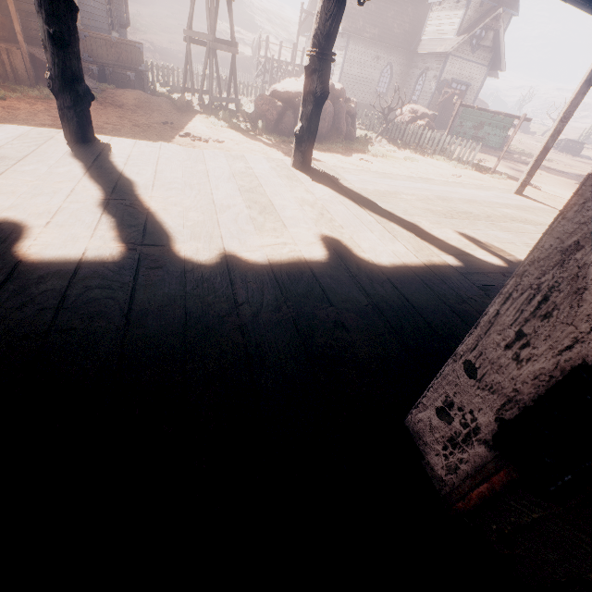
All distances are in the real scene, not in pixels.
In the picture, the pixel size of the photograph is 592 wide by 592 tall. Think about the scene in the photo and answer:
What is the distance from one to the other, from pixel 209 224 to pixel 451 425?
1916mm

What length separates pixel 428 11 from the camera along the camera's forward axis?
24375 mm

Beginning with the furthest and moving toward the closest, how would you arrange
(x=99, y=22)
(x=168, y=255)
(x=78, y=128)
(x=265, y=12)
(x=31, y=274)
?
(x=265, y=12) > (x=99, y=22) > (x=78, y=128) > (x=168, y=255) > (x=31, y=274)

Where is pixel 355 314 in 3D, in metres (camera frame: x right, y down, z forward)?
(0.32, 0.10, 1.60)

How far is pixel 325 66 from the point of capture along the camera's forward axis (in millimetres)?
3195

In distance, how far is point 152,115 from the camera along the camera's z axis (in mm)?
9641

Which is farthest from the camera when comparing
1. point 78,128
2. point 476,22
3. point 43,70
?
point 476,22

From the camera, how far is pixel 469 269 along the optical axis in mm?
2393

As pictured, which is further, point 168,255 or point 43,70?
point 43,70

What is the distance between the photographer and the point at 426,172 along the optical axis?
10797 mm

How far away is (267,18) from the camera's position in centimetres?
5500

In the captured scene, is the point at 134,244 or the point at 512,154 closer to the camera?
the point at 134,244

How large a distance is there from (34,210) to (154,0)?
54.0 metres

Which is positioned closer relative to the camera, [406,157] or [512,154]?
[406,157]

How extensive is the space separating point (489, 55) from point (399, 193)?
1079 inches

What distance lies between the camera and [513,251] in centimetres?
294

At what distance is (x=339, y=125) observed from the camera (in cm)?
1170

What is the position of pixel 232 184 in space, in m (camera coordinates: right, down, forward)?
(-0.63, -1.10, 2.93)

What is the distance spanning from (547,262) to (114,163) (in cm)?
329

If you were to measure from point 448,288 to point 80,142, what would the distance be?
147 inches

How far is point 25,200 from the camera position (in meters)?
1.92

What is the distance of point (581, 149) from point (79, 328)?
5868 centimetres

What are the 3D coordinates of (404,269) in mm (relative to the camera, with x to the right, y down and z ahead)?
(797, -193, 2170)
